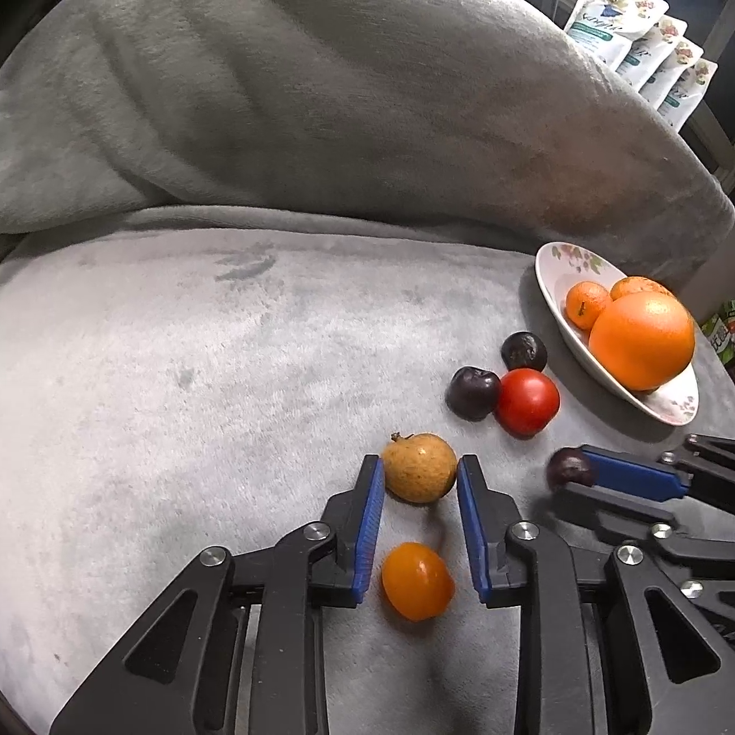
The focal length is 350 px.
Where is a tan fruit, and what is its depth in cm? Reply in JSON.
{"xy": [419, 467], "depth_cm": 12.1}
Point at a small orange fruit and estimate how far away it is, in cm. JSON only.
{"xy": [418, 580], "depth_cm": 10.0}
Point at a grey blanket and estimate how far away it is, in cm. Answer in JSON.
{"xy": [173, 368], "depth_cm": 12.4}
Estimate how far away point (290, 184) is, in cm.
18.9
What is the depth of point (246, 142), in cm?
15.0
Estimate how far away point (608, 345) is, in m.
0.20
